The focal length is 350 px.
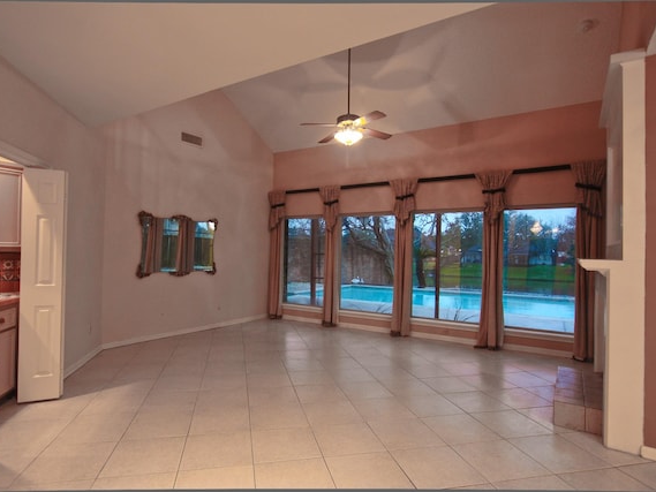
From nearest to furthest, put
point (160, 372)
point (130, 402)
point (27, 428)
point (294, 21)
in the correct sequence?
point (294, 21), point (27, 428), point (130, 402), point (160, 372)

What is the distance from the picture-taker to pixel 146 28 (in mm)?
2273

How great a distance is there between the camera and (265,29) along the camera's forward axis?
2.30 metres

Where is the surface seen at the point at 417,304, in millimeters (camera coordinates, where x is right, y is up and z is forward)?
(1592, -1047, 6372)

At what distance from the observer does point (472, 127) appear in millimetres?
5764

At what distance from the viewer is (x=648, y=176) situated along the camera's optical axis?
2.63m

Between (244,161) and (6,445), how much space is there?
5484 mm

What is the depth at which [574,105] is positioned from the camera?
507 centimetres

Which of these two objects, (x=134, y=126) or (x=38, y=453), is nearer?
(x=38, y=453)

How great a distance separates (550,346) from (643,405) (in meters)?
2.78

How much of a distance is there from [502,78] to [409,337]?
4.18m

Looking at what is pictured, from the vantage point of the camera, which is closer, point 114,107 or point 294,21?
point 294,21

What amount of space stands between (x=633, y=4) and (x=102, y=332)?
683 centimetres

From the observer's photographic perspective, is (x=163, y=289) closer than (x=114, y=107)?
No

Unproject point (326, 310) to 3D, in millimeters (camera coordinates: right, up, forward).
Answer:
(-29, -1246, 6843)

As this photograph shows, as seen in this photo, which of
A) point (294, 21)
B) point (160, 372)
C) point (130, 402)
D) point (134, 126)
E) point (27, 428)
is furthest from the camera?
point (134, 126)

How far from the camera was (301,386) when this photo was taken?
3.76 m

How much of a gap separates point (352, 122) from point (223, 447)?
11.1ft

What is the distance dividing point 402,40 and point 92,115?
3952 mm

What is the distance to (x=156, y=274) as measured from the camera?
218 inches

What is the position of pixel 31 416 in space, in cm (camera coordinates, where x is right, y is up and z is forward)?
(-250, -144, 291)

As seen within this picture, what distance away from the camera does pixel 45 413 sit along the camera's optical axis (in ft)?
9.75

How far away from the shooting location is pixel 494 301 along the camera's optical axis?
17.7ft
